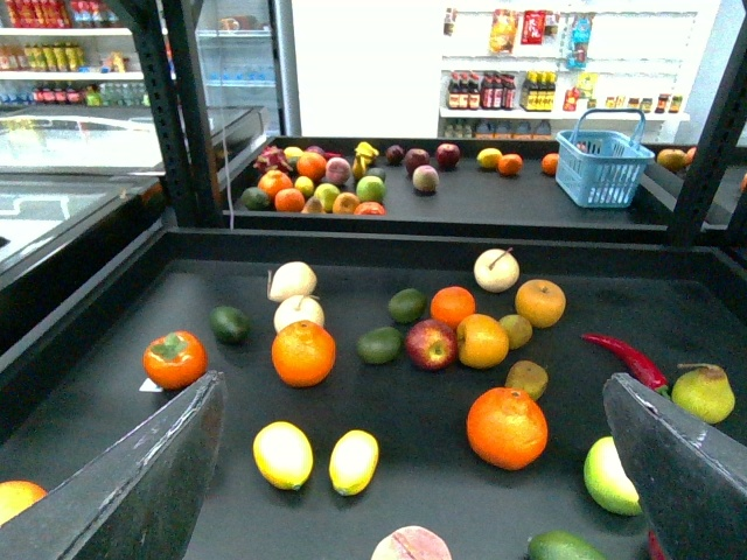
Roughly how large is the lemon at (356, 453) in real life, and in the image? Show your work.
Actual size ≈ 7.9 cm
Edge pixels: (342, 495), (364, 431)
Size in pixels = √((364 − 342)² + (495 − 431)²) = 68 px
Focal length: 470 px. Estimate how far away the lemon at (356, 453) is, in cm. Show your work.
Distance = focal length × actual size ÷ size in pixels = 470 × 7.9 ÷ 68 = 54.6 cm
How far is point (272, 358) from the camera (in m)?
0.711
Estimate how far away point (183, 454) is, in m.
0.082
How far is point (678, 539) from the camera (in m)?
0.081
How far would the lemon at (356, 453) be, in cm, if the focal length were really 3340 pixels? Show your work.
Distance = focal length × actual size ÷ size in pixels = 3340 × 7.9 ÷ 68 = 388.0 cm
